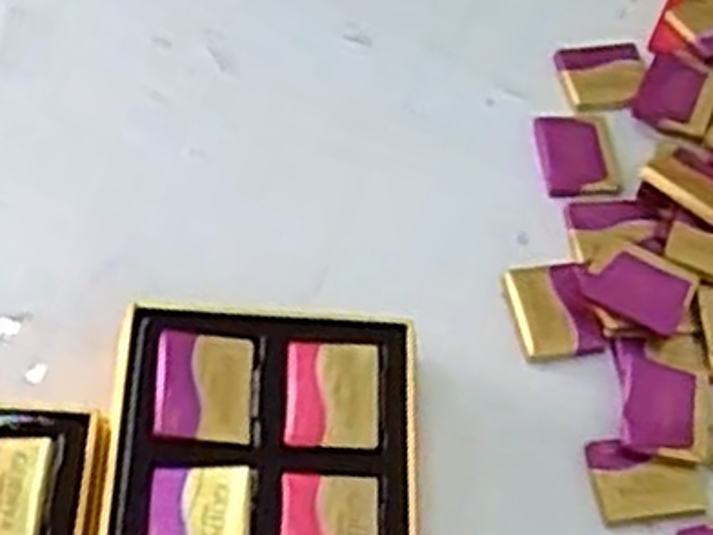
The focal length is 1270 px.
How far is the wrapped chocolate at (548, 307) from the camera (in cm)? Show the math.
Opposite edges: (540, 265), (569, 359)
Physical size ≈ 3.8 cm
Apparent size = √((569 − 540)² + (359 − 265)²) = 98 px
Depth = focal length × physical size ÷ apparent size = 1270 × 3.8 ÷ 98 = 49.2 cm
